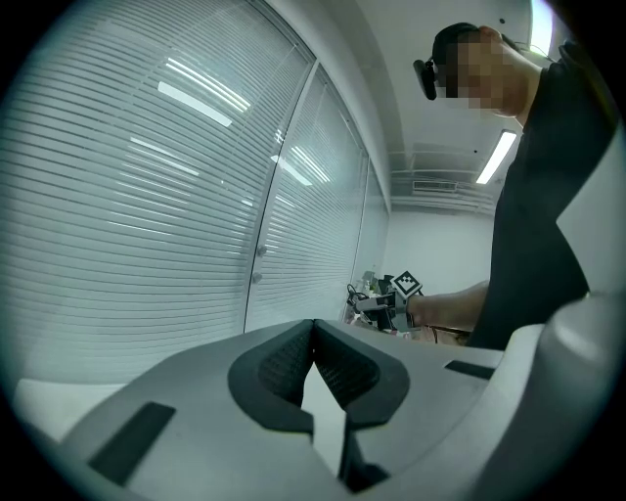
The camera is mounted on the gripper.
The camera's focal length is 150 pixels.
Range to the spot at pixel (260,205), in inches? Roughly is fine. 22in
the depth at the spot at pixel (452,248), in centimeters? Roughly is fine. 290cm
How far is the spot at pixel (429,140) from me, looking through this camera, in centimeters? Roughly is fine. 203cm
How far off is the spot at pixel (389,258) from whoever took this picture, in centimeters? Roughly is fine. 348cm
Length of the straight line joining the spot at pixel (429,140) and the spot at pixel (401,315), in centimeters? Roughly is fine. 350cm
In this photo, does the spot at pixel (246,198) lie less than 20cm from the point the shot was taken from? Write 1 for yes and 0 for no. 0
